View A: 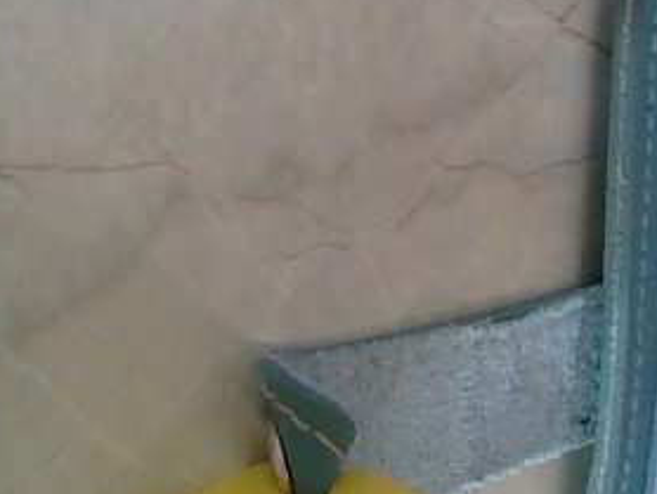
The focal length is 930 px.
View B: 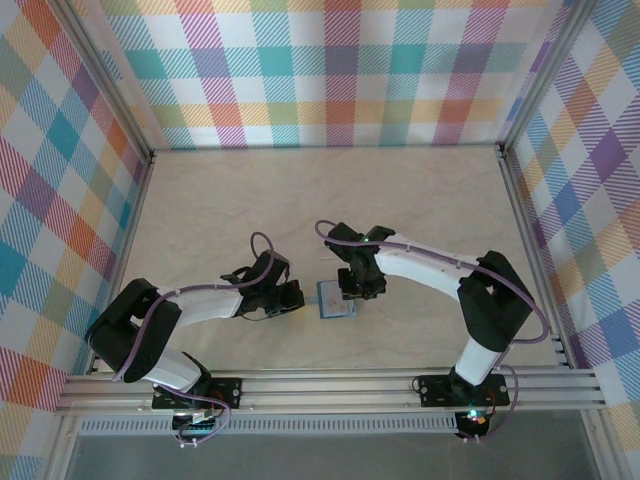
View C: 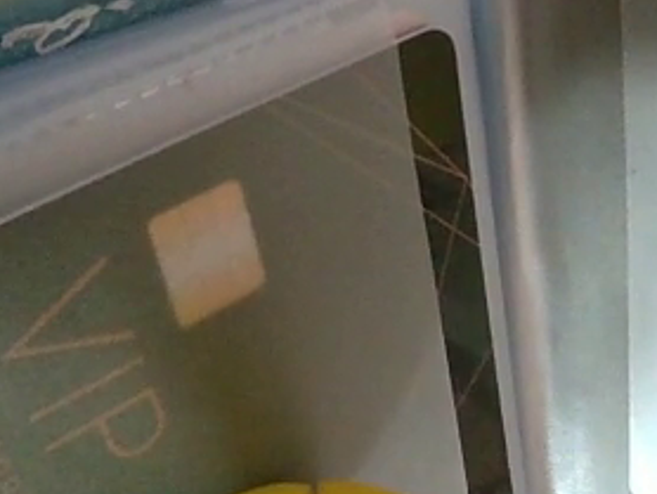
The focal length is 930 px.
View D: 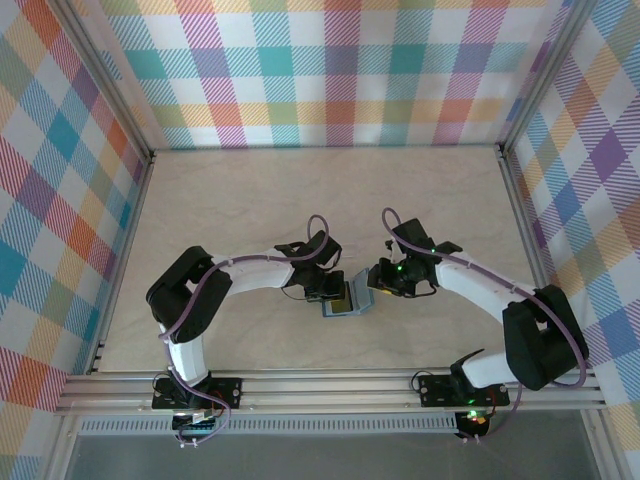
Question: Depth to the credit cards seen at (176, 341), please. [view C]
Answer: ~80 mm.

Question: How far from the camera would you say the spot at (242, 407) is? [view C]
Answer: ~86 mm.

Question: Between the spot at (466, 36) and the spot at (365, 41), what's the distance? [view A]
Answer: ~13 mm.

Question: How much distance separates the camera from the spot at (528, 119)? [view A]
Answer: ~102 mm.

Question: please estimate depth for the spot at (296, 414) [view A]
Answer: ~93 mm.

